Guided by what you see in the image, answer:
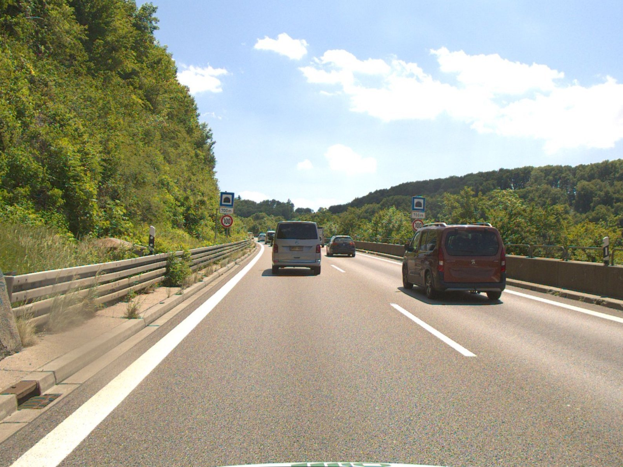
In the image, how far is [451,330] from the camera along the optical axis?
33.7 feet

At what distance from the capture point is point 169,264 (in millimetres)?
16181

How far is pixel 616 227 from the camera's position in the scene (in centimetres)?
3197

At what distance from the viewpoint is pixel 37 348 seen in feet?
23.8

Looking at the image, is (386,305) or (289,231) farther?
(289,231)

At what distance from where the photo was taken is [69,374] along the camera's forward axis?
659 centimetres

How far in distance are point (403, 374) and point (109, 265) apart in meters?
6.18

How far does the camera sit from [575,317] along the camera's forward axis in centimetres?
1211

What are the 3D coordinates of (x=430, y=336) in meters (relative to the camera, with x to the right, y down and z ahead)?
(1.81, 1.49, 9.57)

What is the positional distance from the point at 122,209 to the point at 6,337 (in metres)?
15.1

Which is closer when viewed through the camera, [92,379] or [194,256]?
[92,379]

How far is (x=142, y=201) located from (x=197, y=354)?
17774 mm

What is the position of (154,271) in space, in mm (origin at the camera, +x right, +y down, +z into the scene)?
(-3646, 852, 14575)

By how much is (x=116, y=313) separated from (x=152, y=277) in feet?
13.3

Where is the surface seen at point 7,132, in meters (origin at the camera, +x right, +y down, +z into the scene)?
(-7.70, -2.43, 15.83)

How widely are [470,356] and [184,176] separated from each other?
48766 mm

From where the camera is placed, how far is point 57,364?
6.47 meters

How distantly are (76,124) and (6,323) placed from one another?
48.7ft

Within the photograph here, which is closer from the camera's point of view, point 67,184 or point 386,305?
point 386,305

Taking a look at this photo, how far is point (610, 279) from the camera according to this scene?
15.4 m

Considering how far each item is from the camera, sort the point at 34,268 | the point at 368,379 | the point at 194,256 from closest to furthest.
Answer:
the point at 368,379 < the point at 34,268 < the point at 194,256

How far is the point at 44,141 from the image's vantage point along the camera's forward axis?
57.2ft

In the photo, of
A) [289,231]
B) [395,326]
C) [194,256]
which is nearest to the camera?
[395,326]
